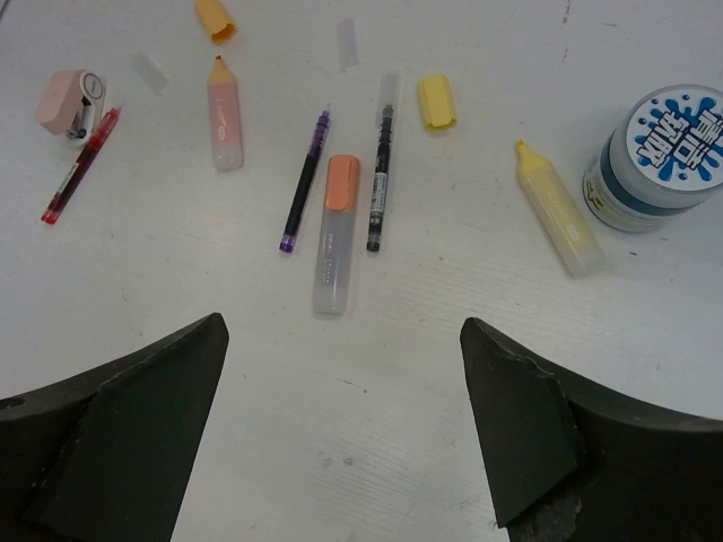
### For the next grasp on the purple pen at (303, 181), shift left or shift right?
left

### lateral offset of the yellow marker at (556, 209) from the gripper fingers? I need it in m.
right: 0.13 metres

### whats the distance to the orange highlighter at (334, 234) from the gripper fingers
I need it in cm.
about 18 centimetres

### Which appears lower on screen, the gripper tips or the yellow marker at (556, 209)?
the gripper tips

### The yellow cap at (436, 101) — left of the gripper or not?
no

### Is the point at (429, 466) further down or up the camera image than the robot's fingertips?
down

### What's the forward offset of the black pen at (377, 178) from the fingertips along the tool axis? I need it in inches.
about 7 inches

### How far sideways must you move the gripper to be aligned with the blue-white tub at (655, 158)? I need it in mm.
right: 162 millimetres

